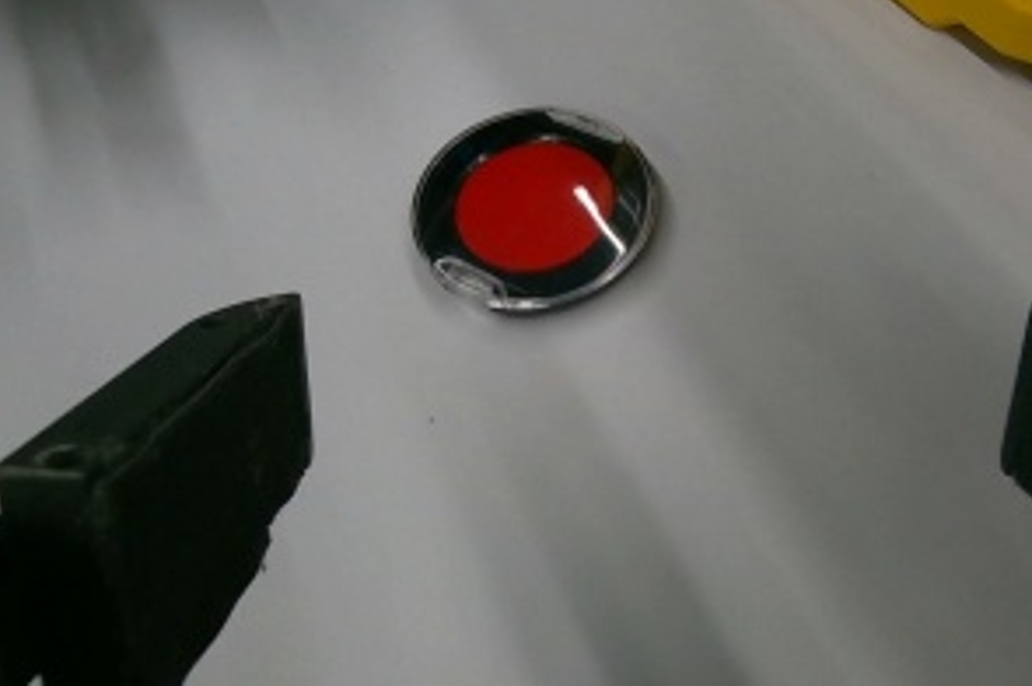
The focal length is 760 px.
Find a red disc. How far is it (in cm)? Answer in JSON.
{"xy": [536, 201], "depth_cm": 19.2}
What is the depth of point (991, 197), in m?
0.188
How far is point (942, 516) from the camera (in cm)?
15.0
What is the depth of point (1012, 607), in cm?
14.0
